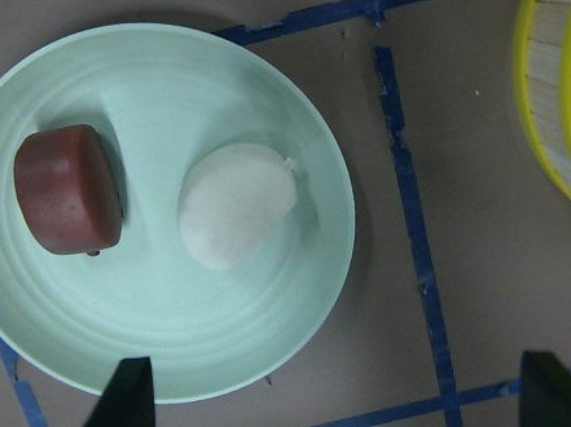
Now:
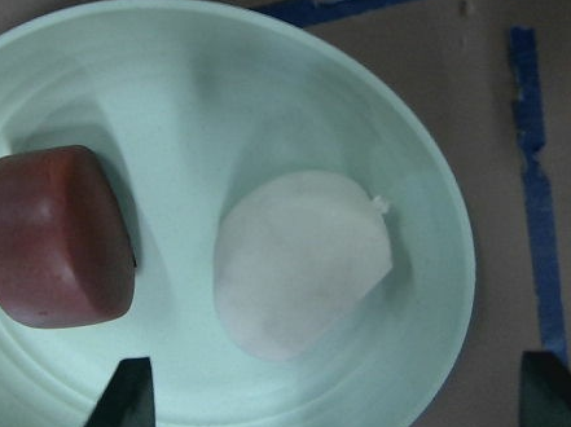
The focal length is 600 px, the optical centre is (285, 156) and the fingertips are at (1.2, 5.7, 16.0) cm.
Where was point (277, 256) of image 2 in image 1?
[219, 193]
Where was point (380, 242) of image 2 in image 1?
[290, 188]
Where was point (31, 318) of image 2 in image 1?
[53, 239]
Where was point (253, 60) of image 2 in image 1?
[205, 66]
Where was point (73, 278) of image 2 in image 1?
[82, 208]
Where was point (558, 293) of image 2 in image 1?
[425, 236]
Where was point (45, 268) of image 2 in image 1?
[64, 201]
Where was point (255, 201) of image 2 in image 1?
[207, 161]
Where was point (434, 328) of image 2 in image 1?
[333, 257]
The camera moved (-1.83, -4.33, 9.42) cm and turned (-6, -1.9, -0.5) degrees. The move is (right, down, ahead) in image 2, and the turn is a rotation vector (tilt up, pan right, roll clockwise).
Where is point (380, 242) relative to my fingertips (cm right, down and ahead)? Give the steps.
Match in image 1: (290, 188)
Lens distortion: small
With the camera's turn undone = (290, 188) rotated by (6, 1.9, 0.5) degrees = (310, 125)
Shift in y = 125 - 242 = -117 px
Pixels from centre = 125 - 156 = -31 px
Depth = (focal length * move down - pixels from centre * move ahead) / shift = (600 * (-4.33) - (-31) * 9.42) / (-117) = (-2598 - (-292.02)) / (-117) = -2305.98 / (-117) = 19.7 cm
Right of the camera = (x - centre x) * depth / focal length = (380 - 285) * 19.7 / 600 = 3.1 cm
Down from the camera = (y - centre y) * depth / focal length = (242 - 156) * 19.7 / 600 = 2.8 cm
From the fingertips = (right, down, depth) - fingertips = (3.1, 2.8, 19.7) - (1.2, 5.7, 16.0) = (1.9, -2.9, 3.7) cm
Between the fingers? no
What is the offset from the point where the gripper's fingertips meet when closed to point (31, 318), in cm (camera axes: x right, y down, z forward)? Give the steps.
Match in image 1: (53, 239)
Lens distortion: small
With the camera's turn undone = (53, 239) rotated by (6, 1.9, 0.5) degrees = (77, 173)
Shift in y = 173 - 318 = -145 px
Pixels from centre = 173 - 156 = 17 px
Depth = (focal length * move down - pixels from centre * move ahead) / shift = (600 * (-4.33) - 17 * 9.42) / (-145) = (-2598 - 160.14) / (-145) = -2758.14 / (-145) = 19.0 cm
Right of the camera = (x - centre x) * depth / focal length = (31 - 285) * 19.0 / 600 = -8.0 cm
Down from the camera = (y - centre y) * depth / focal length = (318 - 156) * 19.0 / 600 = 5.1 cm
From the fingertips = (right, down, depth) - fingertips = (-8.0, 5.1, 19.0) - (1.2, 5.7, 16.0) = (-9.2, -0.6, 3.0) cm
Between the fingers? no
